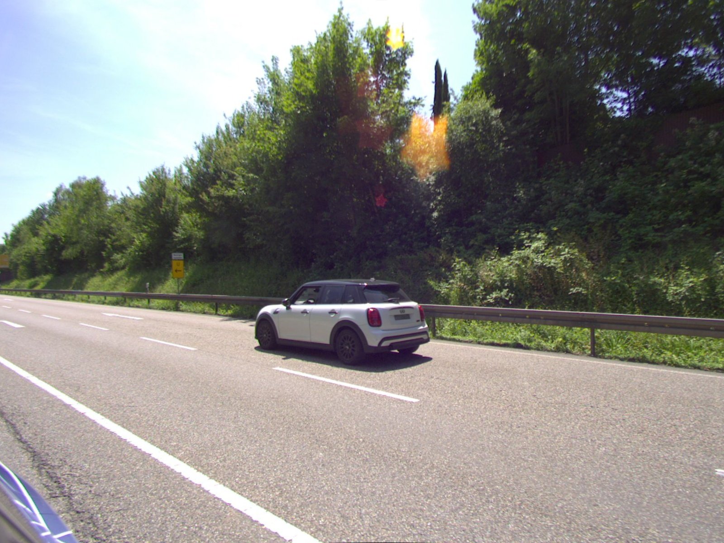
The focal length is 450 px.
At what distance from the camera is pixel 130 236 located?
121 feet

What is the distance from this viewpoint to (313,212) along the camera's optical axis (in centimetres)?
2012

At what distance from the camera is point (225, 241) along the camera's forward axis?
87.3ft

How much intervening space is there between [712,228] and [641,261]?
7.63 ft

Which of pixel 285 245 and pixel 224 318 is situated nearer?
pixel 224 318

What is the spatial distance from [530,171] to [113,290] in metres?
32.5

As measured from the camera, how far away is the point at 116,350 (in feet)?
32.1

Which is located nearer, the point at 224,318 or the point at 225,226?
the point at 224,318

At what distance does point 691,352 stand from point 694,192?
5.23 metres

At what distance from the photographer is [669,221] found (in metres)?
11.4

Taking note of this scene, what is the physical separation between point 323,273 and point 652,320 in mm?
12285

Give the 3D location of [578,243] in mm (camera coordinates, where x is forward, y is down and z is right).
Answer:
(11877, -745, 5829)

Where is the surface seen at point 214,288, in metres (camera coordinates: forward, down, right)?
(24.10, 0.89, -7.67)

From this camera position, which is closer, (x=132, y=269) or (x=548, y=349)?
(x=548, y=349)

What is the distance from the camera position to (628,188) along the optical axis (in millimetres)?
12722

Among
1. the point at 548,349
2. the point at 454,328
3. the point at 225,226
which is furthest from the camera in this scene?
the point at 225,226

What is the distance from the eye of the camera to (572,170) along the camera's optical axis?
50.7 ft

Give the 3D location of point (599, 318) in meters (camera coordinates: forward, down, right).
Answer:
(8.70, 0.91, 4.71)

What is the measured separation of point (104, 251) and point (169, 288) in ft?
73.8

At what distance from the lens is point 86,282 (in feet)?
140

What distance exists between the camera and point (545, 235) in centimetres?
1260

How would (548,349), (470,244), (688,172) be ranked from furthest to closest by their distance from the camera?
(470,244), (688,172), (548,349)

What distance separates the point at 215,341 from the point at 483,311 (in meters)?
6.90
